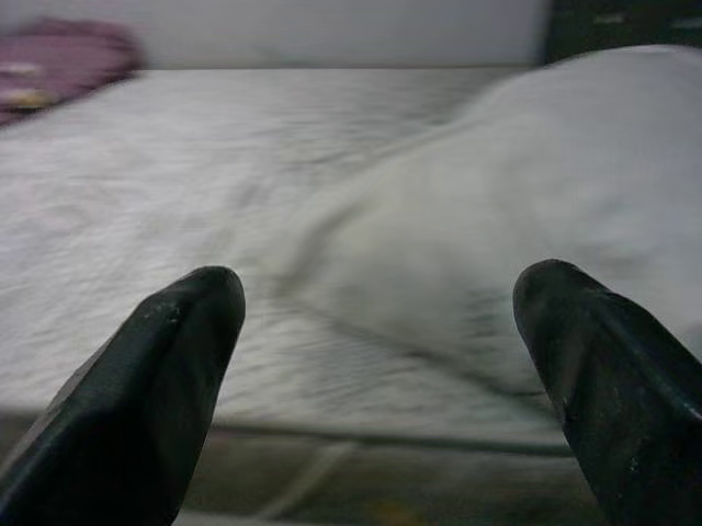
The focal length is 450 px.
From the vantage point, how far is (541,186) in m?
0.275

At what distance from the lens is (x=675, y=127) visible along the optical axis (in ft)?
0.961

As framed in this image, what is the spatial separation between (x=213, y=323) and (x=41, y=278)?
457 mm

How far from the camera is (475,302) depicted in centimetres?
28.4

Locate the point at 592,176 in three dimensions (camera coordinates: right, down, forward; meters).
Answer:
(0.143, -0.051, 0.267)

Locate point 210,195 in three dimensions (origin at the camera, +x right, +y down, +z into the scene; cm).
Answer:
(-19.4, -9.0, 60.6)

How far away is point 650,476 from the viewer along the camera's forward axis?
6.2cm

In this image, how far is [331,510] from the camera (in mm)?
300

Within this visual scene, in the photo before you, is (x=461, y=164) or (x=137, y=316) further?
(x=461, y=164)

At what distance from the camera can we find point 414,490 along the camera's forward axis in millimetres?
291

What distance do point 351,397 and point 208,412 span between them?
0.774 feet

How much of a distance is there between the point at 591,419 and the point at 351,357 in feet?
0.892

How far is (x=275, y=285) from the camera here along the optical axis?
419 millimetres

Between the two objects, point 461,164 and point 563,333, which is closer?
point 563,333

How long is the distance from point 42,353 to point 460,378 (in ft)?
1.064

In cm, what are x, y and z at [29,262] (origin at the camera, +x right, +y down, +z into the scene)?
(-34.2, 0.0, 47.0)

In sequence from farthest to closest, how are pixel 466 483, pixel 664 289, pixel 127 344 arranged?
1. pixel 466 483
2. pixel 664 289
3. pixel 127 344

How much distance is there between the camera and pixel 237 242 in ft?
1.626

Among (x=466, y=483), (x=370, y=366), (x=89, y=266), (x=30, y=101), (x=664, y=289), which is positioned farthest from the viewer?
(x=30, y=101)

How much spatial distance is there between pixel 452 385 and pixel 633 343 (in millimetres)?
264

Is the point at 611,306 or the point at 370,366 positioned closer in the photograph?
the point at 611,306

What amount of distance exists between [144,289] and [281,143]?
17.83 inches

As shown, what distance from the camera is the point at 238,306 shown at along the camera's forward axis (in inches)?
3.99
